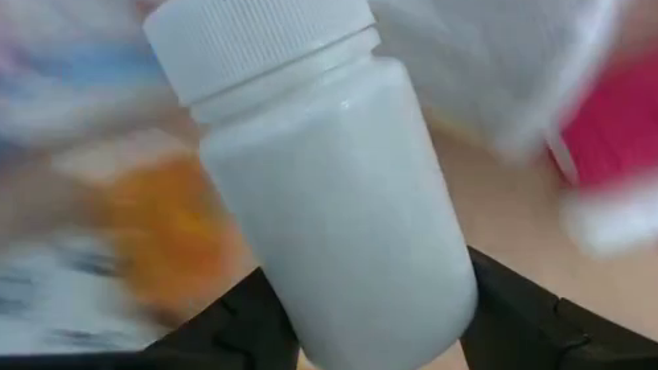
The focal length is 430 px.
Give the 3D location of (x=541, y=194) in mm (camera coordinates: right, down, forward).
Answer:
(95, 4, 189)

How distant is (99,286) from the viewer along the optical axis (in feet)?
0.62

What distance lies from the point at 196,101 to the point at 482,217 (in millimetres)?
159

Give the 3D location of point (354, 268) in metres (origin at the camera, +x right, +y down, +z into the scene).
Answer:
(0.004, 0.014, 0.072)

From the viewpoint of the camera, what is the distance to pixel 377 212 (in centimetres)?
7.0

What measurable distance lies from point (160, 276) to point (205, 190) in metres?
0.04

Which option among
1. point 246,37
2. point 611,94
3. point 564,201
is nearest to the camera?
point 246,37

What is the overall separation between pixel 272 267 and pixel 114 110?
0.13 metres

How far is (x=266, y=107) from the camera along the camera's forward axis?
6.7 cm

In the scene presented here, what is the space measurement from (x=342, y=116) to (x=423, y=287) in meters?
0.03

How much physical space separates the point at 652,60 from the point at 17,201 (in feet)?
0.89

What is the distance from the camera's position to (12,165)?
192 mm

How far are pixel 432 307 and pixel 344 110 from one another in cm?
3.9

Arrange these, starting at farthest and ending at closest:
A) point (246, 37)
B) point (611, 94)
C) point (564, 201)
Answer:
point (564, 201) > point (611, 94) > point (246, 37)

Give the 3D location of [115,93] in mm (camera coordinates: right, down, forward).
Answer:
(-84, -36, 173)

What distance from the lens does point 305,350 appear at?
0.08m

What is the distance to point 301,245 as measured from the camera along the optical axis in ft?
0.24

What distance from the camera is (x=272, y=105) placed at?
67mm

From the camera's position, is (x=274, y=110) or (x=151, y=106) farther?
(x=151, y=106)

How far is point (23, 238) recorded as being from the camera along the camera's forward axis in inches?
7.75

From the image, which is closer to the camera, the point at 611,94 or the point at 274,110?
the point at 274,110

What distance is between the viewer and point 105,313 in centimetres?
18.9

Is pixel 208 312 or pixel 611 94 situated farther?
pixel 611 94
